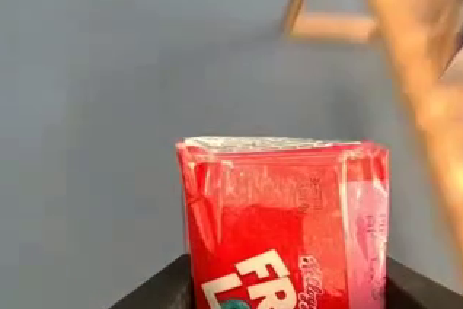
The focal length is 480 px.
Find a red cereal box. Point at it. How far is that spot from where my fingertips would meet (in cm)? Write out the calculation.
Where the fingertips would meet: at (294, 280), depth: about 10.9 cm
Red cereal box: at (286, 196), depth: about 8.9 cm
Ahead = object depth - fingertip depth = 8.9 - 10.9 = -2.0 cm
Right of the fingertips: about -0.3 cm
Down from the fingertips: about -1.9 cm
Straight-line distance = sqrt(ahead^2 + right^2 + down^2) = sqrt((-2.0)^2 + (-0.3)^2 + (-1.9)^2) = 2.8 cm
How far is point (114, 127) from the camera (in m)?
0.42
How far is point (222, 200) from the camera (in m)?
0.09
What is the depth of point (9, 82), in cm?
42.1
